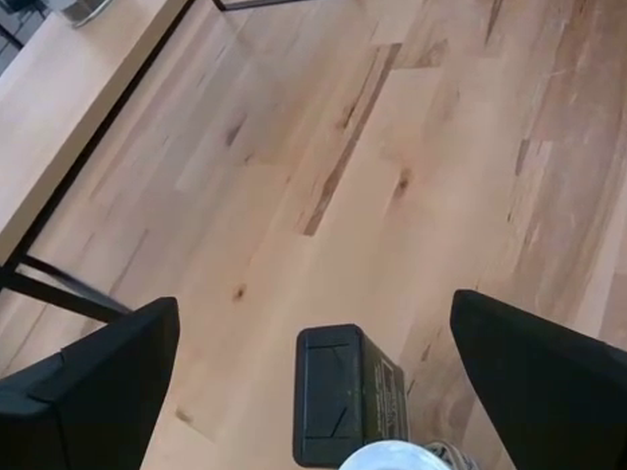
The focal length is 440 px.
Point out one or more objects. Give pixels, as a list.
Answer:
- white-lidded jar (383, 465)

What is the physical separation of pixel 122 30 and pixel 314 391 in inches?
10.77

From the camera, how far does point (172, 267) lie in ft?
1.219

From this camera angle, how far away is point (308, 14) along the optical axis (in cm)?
47.3

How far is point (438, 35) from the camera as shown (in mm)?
376

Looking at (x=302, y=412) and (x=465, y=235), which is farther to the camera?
(x=465, y=235)

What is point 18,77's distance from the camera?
1.137ft

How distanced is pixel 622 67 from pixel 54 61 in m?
0.402

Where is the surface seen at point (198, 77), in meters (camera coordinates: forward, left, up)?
(0.507, 0.138, 0.188)

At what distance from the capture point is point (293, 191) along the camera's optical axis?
35.8cm

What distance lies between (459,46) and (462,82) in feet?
0.133

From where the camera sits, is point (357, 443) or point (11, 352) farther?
point (11, 352)

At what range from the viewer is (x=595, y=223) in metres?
0.255

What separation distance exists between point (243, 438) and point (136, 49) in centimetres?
26.3

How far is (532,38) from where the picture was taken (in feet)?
1.098

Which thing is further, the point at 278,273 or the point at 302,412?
the point at 278,273

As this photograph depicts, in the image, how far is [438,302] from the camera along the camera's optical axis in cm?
26.7

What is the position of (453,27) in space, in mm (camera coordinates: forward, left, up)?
(374, -115, 173)
